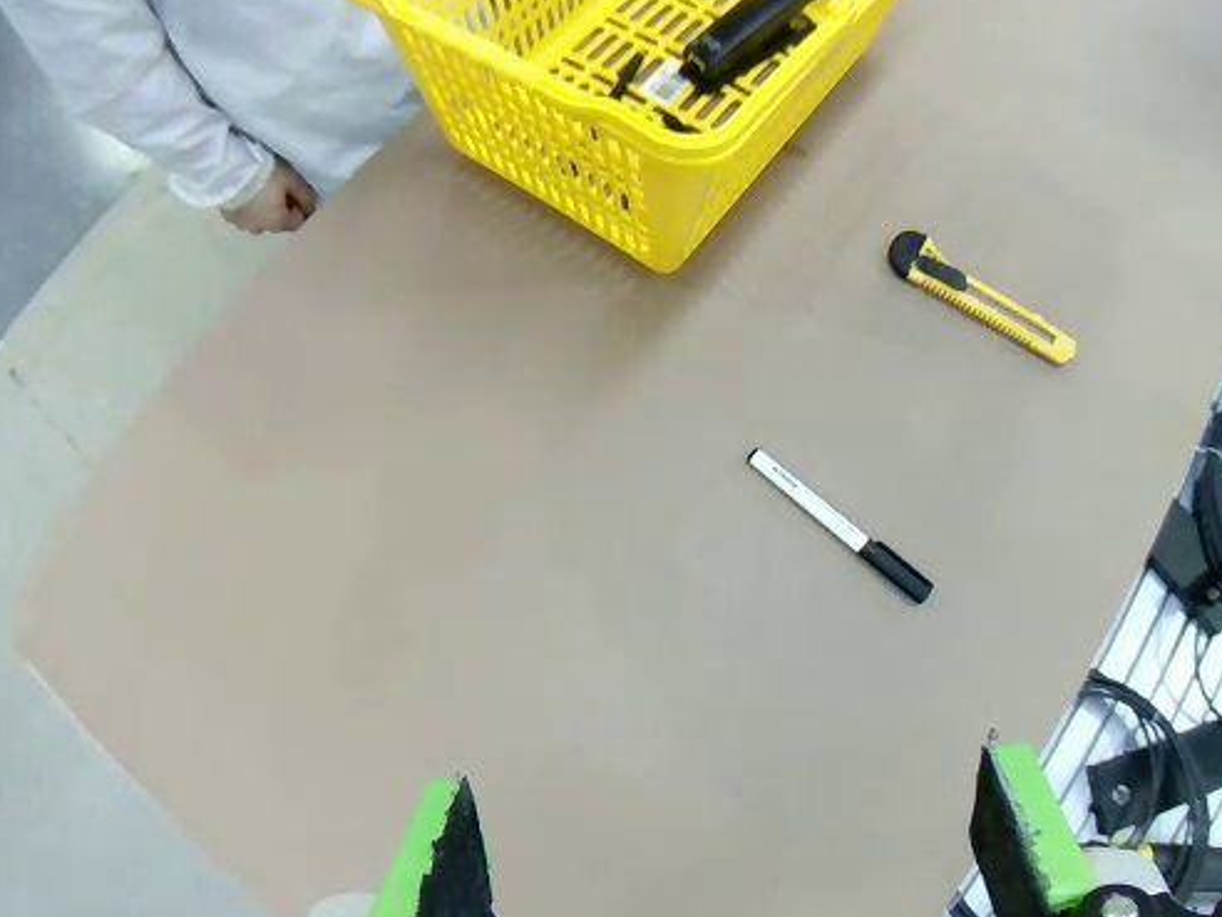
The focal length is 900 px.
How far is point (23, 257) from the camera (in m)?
1.51
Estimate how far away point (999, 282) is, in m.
0.58
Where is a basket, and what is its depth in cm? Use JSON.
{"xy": [517, 8], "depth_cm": 54.8}
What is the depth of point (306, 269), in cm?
56.1
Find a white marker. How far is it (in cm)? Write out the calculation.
Position in the image: (803, 498)
Edge pixels: (753, 451), (928, 597)
Apparent span = √((928 − 753)² + (597 − 451)²) = 228 px
True span ≈ 13.7 cm
Depth = focal length × true span / apparent span = 900 × 13.7 / 228 = 54.1 cm
